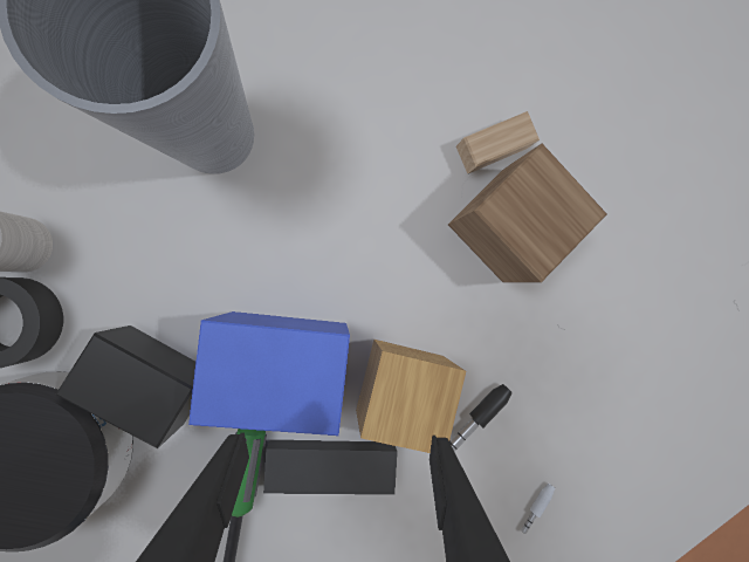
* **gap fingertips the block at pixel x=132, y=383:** 12.8 cm.
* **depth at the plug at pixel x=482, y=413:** 24.8 cm.
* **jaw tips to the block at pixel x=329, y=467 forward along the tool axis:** 6.0 cm.
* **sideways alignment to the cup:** 10.2 cm to the left.
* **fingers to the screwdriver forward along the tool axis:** 5.0 cm.
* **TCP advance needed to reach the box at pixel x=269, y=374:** 5.1 cm.
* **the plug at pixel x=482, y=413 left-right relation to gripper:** Right.
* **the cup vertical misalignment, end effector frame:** 10.7 cm up.
